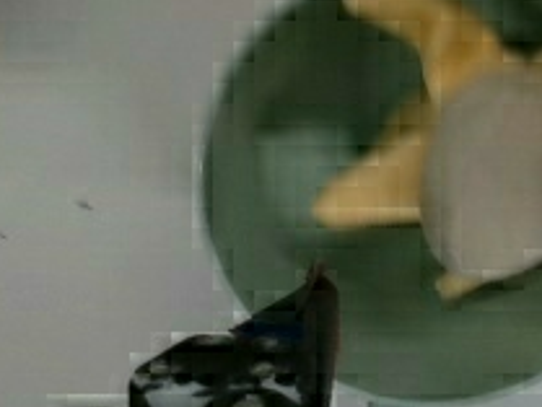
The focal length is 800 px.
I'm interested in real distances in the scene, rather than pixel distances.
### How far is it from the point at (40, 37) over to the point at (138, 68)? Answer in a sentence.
I get 38 millimeters.

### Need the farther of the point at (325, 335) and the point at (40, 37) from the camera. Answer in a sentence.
The point at (40, 37) is more distant.

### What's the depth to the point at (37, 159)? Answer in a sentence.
Its depth is about 301 millimeters.

